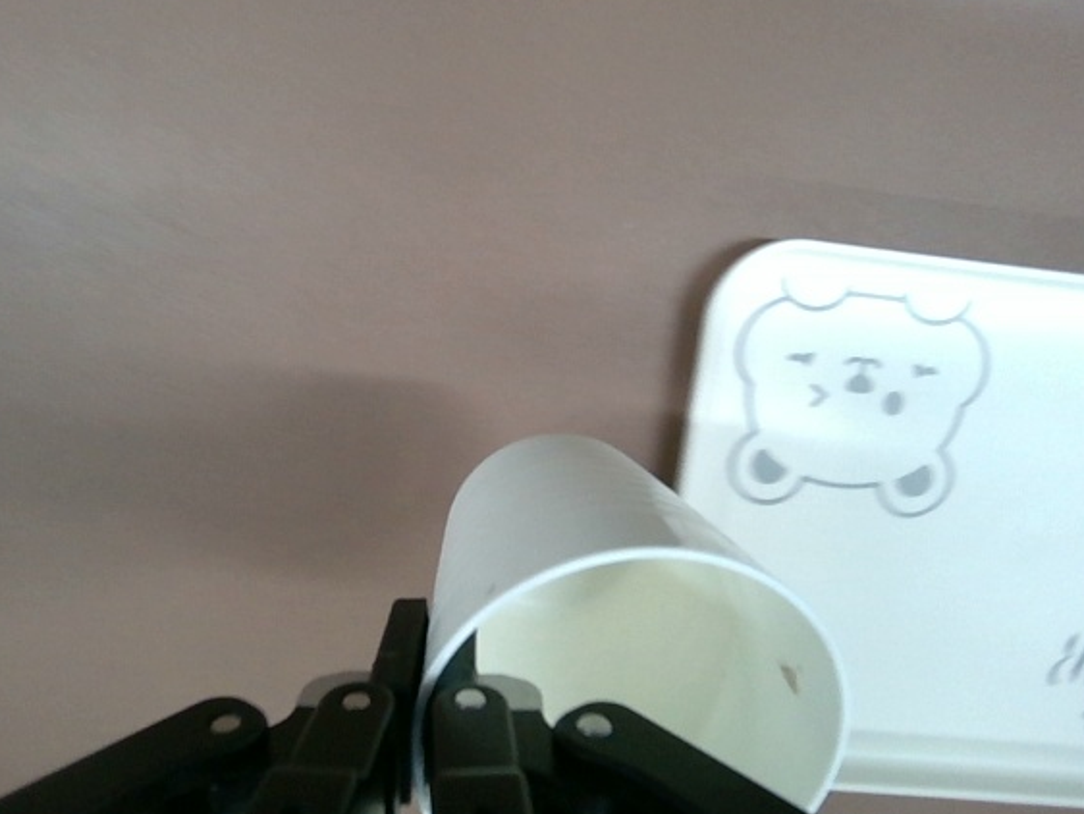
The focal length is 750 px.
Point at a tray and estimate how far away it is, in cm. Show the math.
Position in the image: (955, 652)
Edge pixels: (883, 251), (883, 791)
Apparent size = 791 - 251 = 540 px
True size ~ 22.1 cm
Depth = focal length * true size / apparent size = 750 * 22.1 / 540 = 30.7 cm
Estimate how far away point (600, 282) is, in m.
0.280
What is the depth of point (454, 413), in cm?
28.5
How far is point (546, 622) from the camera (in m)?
0.207
